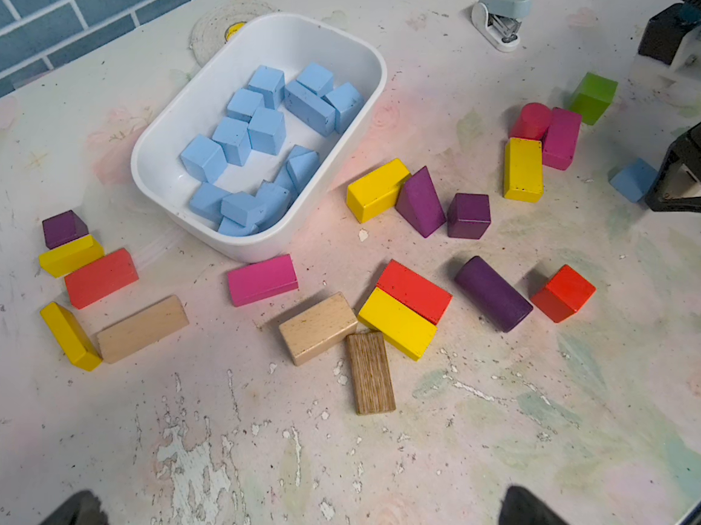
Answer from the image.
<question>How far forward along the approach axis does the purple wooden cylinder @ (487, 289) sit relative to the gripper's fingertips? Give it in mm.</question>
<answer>Approximately 224 millimetres</answer>
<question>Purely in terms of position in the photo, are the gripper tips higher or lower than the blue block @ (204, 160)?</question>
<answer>Lower</answer>
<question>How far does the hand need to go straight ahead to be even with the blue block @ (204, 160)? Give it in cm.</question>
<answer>Approximately 33 centimetres</answer>
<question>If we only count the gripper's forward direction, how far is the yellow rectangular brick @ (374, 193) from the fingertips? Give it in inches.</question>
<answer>Approximately 12 inches</answer>
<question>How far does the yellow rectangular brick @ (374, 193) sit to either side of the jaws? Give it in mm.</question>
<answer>Right: 70 millimetres</answer>
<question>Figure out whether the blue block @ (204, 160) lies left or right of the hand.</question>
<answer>Left</answer>
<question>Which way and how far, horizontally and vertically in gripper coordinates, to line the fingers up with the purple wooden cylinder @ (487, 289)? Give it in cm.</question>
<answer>Right: 15 centimetres, down: 8 centimetres</answer>
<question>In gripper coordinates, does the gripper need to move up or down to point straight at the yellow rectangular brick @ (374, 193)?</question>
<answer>Down</answer>
